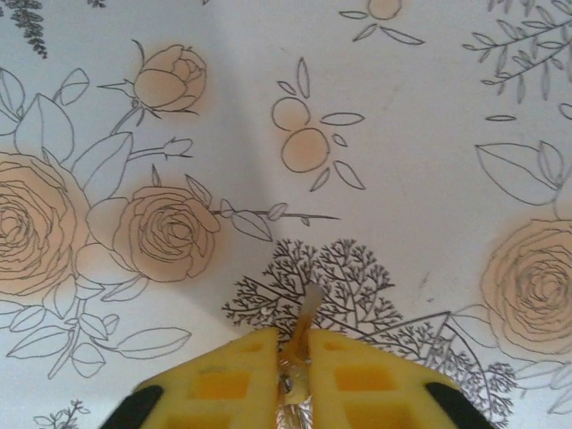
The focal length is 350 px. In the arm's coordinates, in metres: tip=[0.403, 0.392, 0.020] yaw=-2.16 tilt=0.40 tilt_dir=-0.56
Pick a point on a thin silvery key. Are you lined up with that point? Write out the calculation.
Thin silvery key: at (308, 308)
Where the gripper would land: (292, 343)
Error right in the picture ≈ 0.005 m
Error up in the picture ≈ 0.009 m
Picture right, in the arm's axes = (cos(yaw), sin(yaw)) = (cos(-2.16), sin(-2.16)) = (-0.556, -0.831)
Picture up, in the arm's axes = (-sin(yaw), cos(yaw)) = (0.831, -0.556)
Move = error right · picture right + error up · picture up = 0.005 · (-0.556, -0.831) + 0.009 · (0.831, -0.556) = (0.005, -0.009) m
Goal = tip + move = (0.403, 0.392) + (0.005, -0.009) = (0.408, 0.383) m
Distance to move = √(0.005² + (-0.009)²) = 0.010 m
Lined up (within 0.02 m)? 0.010 < 0.02, so yes
